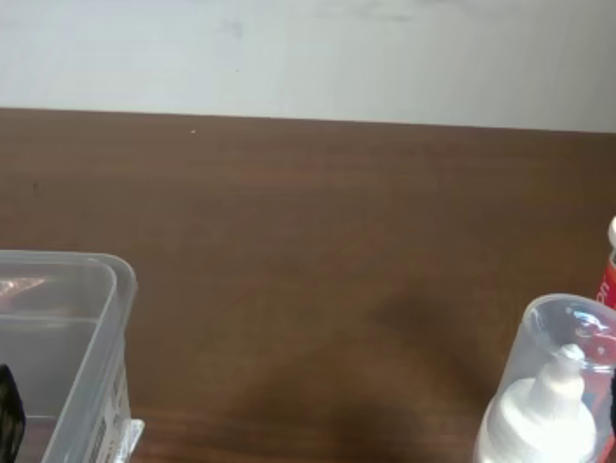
Operator: How do I reposition the tool tip sideways and up or down so it's aimed at the white plastic bottle at (536, 437) (centimeters)? A rough figure will do.
Robot: right by 7cm; down by 6cm
Operator: How deep is the white plastic bottle at (536, 437) relative to the fingertips, in the gripper's pointing direction (centimeters)? A rough figure will do.
Robot: about 4cm
